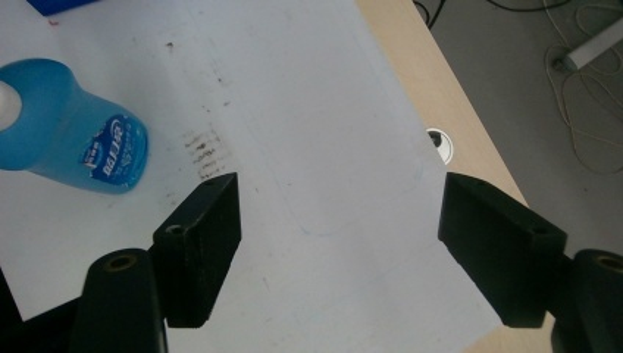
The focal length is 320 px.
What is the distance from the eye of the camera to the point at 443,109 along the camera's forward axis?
1.461ft

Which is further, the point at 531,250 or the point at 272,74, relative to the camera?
the point at 272,74

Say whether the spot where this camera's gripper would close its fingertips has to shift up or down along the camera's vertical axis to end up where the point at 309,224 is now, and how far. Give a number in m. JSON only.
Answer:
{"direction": "down", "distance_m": 0.051}

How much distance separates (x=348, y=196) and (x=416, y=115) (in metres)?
0.142

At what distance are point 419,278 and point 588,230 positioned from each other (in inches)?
45.71

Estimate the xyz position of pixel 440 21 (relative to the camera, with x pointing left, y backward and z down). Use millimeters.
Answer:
(-494, -1215, -592)

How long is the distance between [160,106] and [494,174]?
445mm

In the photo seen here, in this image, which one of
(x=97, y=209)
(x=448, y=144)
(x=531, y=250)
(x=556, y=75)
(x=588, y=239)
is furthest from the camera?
(x=556, y=75)

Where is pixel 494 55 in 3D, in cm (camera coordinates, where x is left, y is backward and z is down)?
(-70.5, -121.8, -46.4)

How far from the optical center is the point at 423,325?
0.378 m

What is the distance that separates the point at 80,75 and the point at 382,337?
1.544 feet

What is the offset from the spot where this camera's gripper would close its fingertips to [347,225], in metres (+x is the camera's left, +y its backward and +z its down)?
(-0.035, -0.273, 0.053)

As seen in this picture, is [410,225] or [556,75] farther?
[556,75]

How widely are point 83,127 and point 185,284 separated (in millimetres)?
236

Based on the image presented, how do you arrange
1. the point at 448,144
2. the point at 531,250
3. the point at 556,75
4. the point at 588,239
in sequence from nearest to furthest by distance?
1. the point at 531,250
2. the point at 448,144
3. the point at 588,239
4. the point at 556,75

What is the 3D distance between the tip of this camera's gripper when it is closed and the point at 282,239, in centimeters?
27.3

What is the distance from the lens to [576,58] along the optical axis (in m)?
1.178

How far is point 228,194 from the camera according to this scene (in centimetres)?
9.7

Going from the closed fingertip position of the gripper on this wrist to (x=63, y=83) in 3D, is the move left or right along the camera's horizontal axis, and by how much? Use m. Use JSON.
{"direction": "left", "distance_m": 0.183}

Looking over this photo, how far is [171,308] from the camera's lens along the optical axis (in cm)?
7.5

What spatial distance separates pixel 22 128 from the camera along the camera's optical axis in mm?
199

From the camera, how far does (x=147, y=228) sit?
1.177 feet

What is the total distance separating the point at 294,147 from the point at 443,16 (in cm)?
113.9

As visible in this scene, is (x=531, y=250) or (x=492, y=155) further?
(x=492, y=155)

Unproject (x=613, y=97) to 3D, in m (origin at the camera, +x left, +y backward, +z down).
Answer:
(-1.184, -1.244, -0.306)

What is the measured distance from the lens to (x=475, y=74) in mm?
1192

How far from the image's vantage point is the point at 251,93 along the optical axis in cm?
39.7
